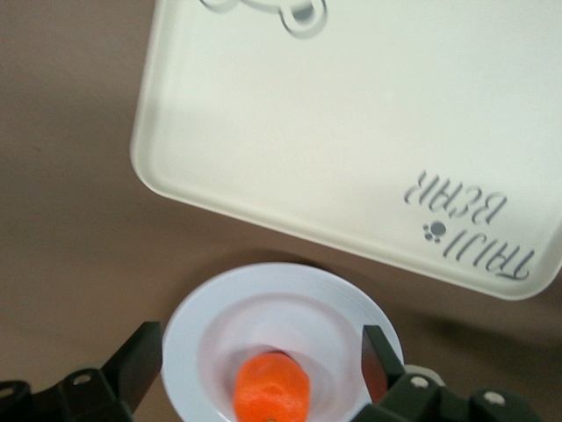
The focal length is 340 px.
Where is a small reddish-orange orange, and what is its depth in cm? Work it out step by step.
Pixel: (272, 390)
Opposite edges: (234, 386), (310, 386)
Size in pixels = 310 - 234 = 76 px
Physical size: about 7.0 cm
Depth = focal length * physical size / size in pixels = 340 * 7.0 / 76 = 31.3 cm
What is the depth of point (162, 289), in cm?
33.3
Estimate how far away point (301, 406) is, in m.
0.30
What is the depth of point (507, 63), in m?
0.26
